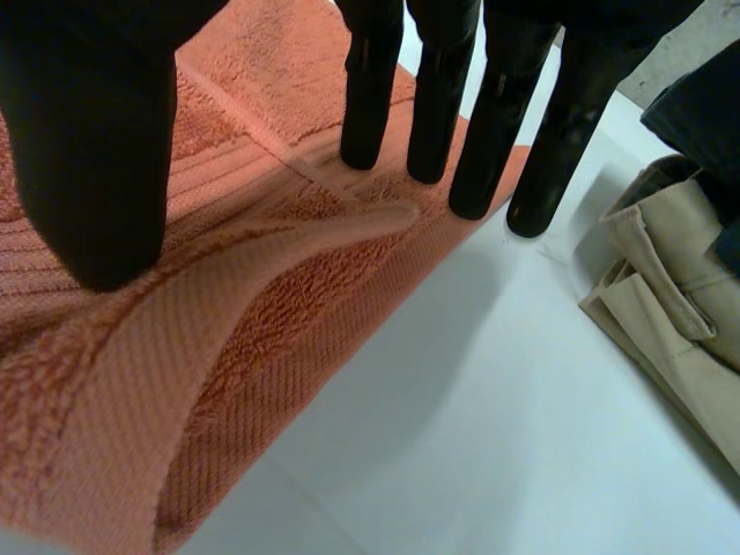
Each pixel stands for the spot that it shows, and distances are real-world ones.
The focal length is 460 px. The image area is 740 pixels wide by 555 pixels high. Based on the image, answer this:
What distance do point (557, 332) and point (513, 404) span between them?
45 mm

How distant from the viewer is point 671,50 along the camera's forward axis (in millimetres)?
454

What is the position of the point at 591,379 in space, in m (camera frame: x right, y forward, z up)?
(0.083, 0.168, -0.039)

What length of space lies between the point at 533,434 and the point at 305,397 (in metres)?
0.07

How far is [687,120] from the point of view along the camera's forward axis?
163mm

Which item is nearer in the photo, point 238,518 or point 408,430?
point 238,518

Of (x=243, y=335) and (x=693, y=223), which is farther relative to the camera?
(x=693, y=223)

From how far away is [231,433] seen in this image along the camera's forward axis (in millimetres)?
110

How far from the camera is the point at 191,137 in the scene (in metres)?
0.15

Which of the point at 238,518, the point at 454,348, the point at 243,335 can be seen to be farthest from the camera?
the point at 454,348

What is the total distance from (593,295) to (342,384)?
12.3 centimetres

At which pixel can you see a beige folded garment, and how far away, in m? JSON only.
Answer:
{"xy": [671, 289], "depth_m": 0.168}

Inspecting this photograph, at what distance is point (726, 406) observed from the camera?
15.8 centimetres

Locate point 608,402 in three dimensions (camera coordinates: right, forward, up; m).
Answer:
(0.088, 0.164, -0.047)

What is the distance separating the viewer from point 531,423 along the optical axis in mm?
144

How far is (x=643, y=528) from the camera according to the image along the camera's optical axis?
0.14 metres

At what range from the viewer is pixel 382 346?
139 millimetres

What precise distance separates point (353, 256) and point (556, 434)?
87 millimetres
